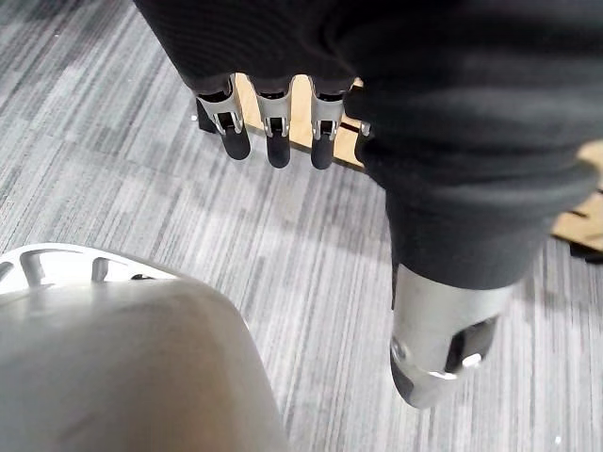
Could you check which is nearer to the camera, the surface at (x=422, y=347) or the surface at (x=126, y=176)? The surface at (x=422, y=347)
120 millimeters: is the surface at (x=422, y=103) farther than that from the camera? Nope
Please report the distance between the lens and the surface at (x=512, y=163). 55 millimeters
